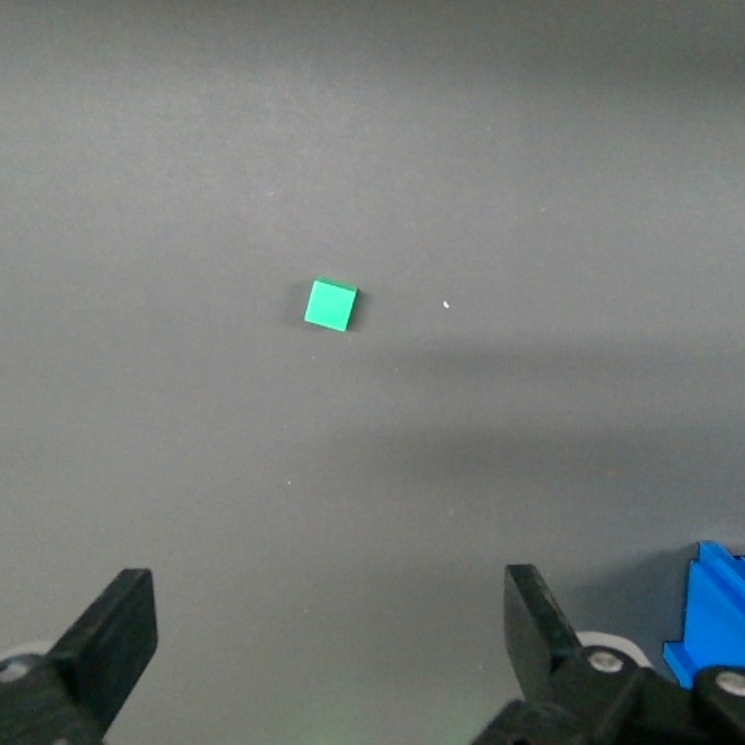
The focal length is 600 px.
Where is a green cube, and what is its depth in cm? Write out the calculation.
Position in the image: (331, 298)
Edge pixels: (324, 327), (336, 283)
Size in pixels = √((336 − 324)² + (327 − 283)²) = 46 px
Physical size ≈ 3.8 cm
Depth = focal length × physical size ÷ size in pixels = 600 × 3.8 ÷ 46 = 49.6 cm
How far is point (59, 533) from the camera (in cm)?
60.4
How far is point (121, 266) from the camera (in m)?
0.534
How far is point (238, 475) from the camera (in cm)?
58.4
